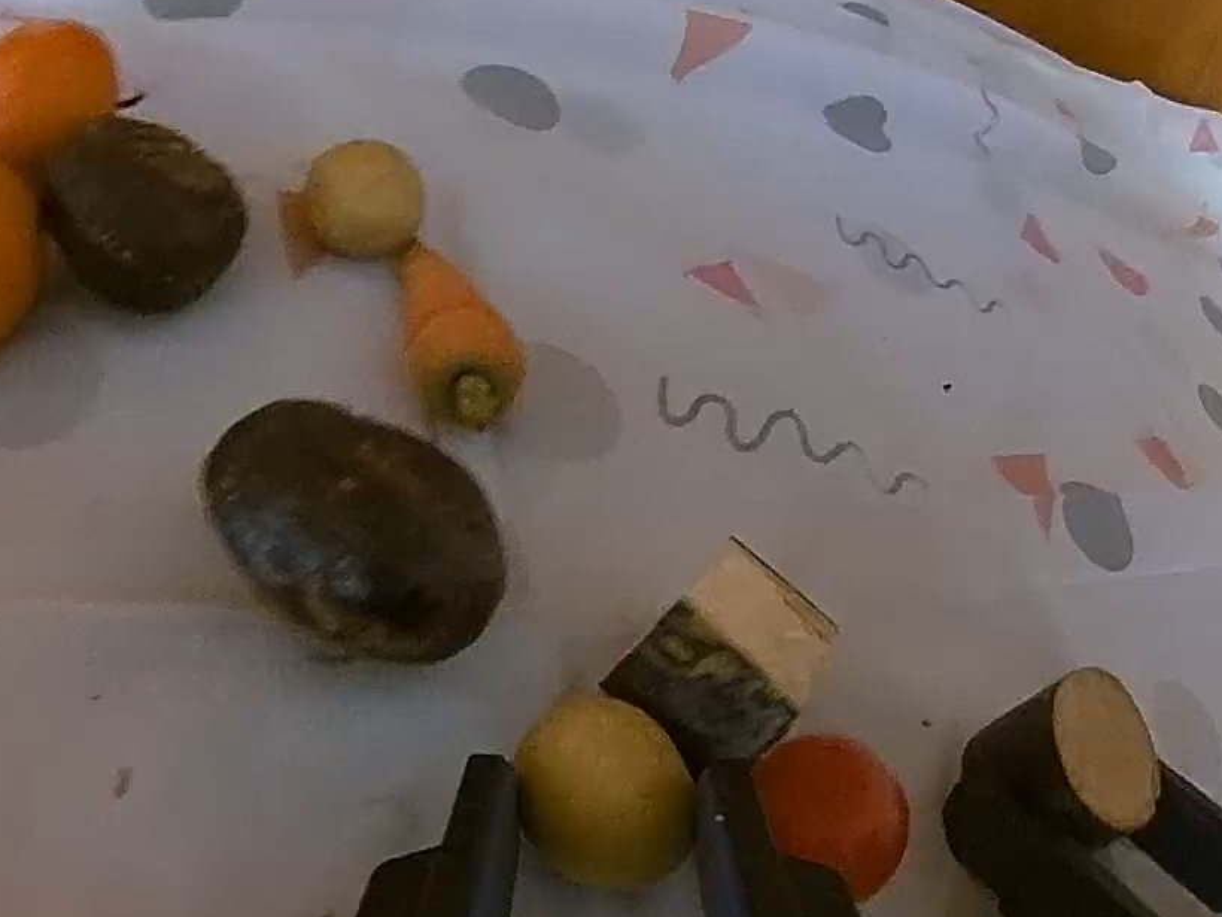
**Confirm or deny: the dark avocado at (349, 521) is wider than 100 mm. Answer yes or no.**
no

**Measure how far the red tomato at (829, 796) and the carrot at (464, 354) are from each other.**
The distance is about 95 mm.

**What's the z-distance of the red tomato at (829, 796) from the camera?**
Depth: 129 mm.

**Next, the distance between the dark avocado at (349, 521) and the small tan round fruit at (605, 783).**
I'd say 48 mm.

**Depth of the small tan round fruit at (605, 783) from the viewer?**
That's 119 mm.

